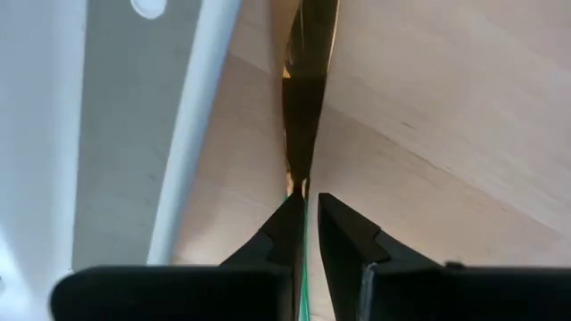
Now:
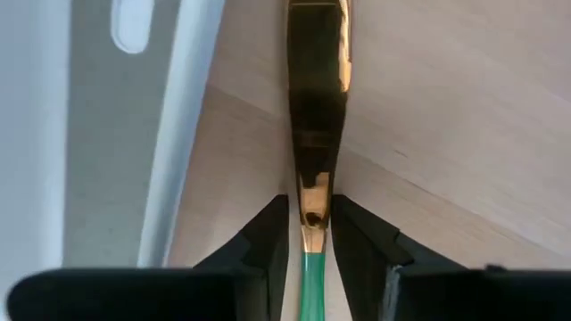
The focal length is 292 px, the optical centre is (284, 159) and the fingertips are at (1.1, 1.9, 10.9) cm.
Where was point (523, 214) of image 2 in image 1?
[523, 190]
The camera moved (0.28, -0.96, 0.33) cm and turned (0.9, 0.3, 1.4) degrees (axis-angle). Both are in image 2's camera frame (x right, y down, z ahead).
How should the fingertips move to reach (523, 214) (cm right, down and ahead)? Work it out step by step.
In image 1: (523, 190)
Lens distortion: small
With the camera's turn undone = (523, 190) rotated by (-0.9, -0.3, -1.4) degrees = (522, 189)
Disparity in y = 189 - 214 = -25 px
Pixels from centre = 189 - 159 = 30 px
Depth = (focal length * move down - pixels from centre * move ahead) / disparity = (292 * (-0.96) - 30 * 0.33) / (-25) = (-280.32 - 9.9) / (-25) = -290.22 / (-25) = 11.6 cm
Right of the camera = (x - centre x) * depth / focal length = (523 - 284) * 11.6 / 292 = 9.5 cm
Down from the camera = (y - centre y) * depth / focal length = (214 - 159) * 11.6 / 292 = 2.2 cm
From the fingertips = (right, down, depth) - fingertips = (9.5, 2.2, 11.6) - (1.1, 1.9, 10.9) = (8.4, 0.3, 0.7) cm
Is that point where the fingertips would close? no
